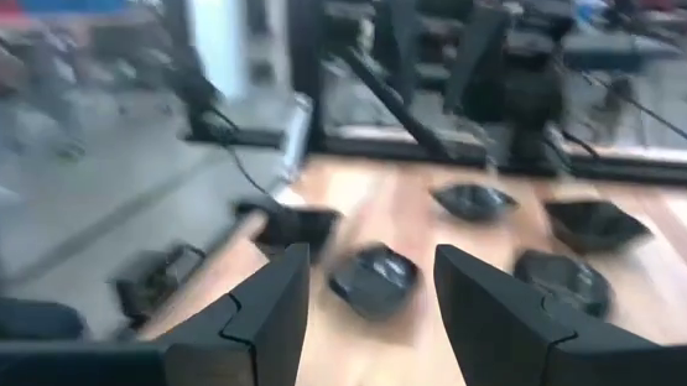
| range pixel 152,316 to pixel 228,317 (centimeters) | 34.1 |
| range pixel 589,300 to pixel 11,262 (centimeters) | 230.1 |
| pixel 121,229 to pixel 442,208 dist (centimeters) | 198.2 |
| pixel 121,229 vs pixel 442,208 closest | pixel 442,208 |
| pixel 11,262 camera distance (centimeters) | 181.4 |
